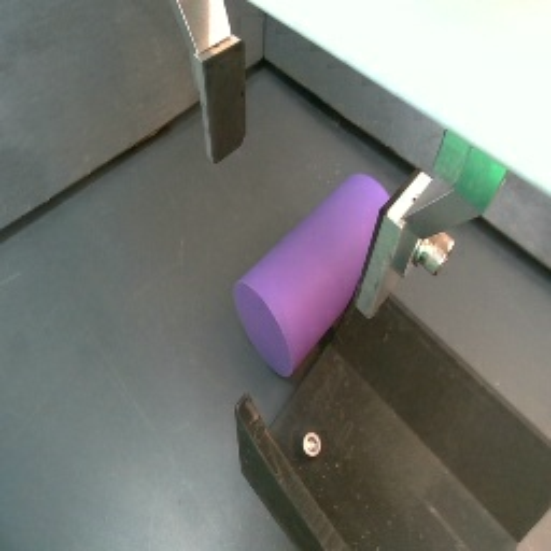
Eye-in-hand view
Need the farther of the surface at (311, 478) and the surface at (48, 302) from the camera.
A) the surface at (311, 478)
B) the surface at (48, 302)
B)
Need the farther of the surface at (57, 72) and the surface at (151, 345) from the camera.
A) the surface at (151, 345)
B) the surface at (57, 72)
B)
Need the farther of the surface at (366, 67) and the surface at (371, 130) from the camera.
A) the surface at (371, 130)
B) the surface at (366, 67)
A)
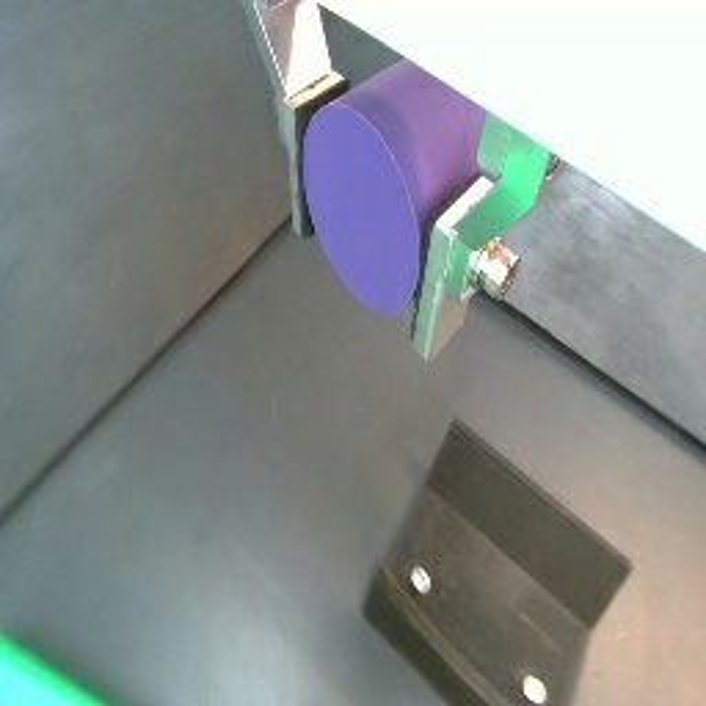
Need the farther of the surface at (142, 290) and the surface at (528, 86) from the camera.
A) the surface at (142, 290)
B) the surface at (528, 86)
A)
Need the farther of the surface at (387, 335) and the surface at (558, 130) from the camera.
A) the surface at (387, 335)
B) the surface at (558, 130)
A)
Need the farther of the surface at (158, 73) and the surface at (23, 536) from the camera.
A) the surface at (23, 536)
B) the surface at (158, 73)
B)
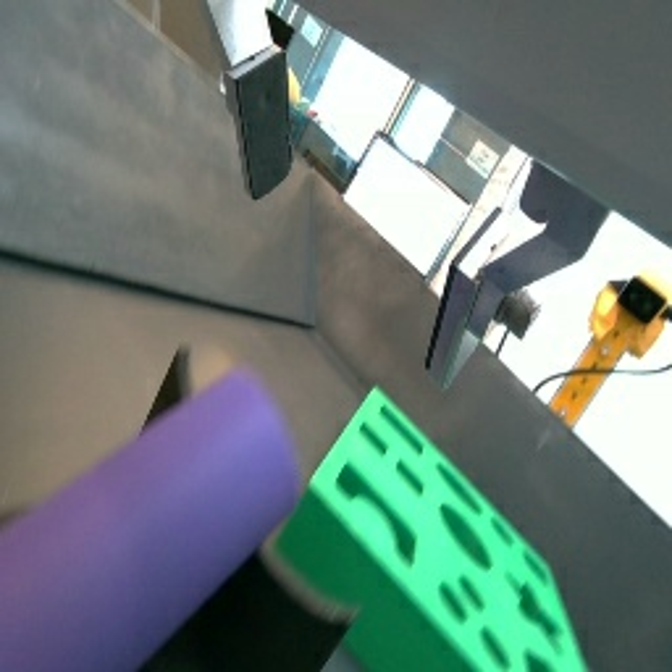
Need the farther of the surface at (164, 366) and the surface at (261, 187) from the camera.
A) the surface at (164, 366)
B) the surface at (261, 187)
A)
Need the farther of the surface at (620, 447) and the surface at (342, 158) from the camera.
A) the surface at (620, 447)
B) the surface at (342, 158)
B)
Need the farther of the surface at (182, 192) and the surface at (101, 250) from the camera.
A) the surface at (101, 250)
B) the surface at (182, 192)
B)
